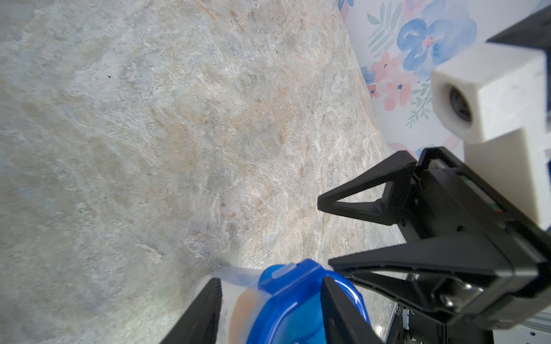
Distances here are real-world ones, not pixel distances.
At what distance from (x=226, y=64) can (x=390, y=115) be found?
50.6 centimetres

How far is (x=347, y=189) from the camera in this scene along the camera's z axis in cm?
15.6

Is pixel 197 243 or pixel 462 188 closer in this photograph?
pixel 462 188

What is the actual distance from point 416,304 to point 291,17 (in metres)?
0.426

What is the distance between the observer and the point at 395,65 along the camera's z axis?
50.7 centimetres

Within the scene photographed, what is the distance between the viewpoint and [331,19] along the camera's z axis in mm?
453

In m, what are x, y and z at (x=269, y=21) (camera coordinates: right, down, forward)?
(-0.003, -0.239, 0.320)

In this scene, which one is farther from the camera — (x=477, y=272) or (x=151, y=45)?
(x=151, y=45)

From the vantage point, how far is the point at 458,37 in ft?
1.371

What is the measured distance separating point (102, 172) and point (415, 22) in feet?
2.137

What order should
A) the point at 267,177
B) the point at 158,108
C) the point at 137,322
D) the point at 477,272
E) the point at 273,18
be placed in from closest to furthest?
the point at 477,272 → the point at 137,322 → the point at 158,108 → the point at 267,177 → the point at 273,18

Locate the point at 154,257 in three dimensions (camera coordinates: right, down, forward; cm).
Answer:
(-10.7, 7.0, 17.5)

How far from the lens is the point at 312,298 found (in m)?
0.096

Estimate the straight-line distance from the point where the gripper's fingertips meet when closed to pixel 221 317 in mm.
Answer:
51

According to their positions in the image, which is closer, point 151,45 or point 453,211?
point 453,211

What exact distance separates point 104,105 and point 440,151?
283 mm

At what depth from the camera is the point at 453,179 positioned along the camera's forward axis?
0.128 metres

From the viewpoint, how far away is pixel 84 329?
14.3cm

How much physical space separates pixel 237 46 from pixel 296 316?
0.981 feet

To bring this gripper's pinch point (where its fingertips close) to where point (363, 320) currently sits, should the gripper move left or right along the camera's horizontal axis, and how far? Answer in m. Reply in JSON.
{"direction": "right", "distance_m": 0.032}

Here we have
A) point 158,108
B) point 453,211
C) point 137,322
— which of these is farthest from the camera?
point 158,108

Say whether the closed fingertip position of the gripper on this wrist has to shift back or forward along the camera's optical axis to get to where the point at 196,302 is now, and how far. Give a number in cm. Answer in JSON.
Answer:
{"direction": "back", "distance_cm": 2.0}

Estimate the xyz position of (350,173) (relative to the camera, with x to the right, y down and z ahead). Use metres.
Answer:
(0.161, -0.003, 0.393)

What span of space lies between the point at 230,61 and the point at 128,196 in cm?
19.7

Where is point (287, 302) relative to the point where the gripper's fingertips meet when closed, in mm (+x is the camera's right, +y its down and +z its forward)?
(7, 4, -7)

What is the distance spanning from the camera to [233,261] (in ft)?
0.716

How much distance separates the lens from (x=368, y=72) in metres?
0.553
